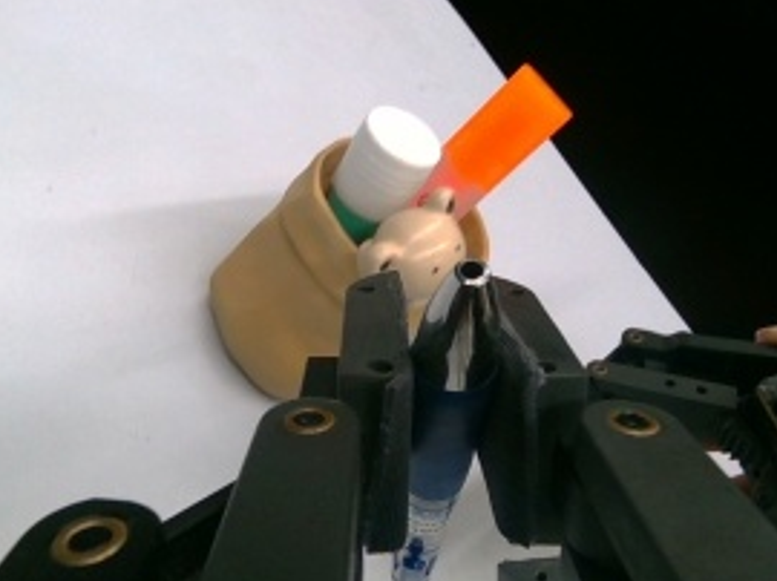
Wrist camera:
A person stands opposite the camera, facing it. Is 'reach left from the orange marker at <525, 113>' the right advice for getting the white ribbed cap at <392, 153>? Answer in JSON.
Answer:
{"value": "no"}
An arm moving in from the image's left side grabs the first object it reaches horizontally. Which is it, the white ribbed cap at <392, 153> or the orange marker at <525, 113>? Answer in JSON.
Answer:
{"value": "the white ribbed cap"}
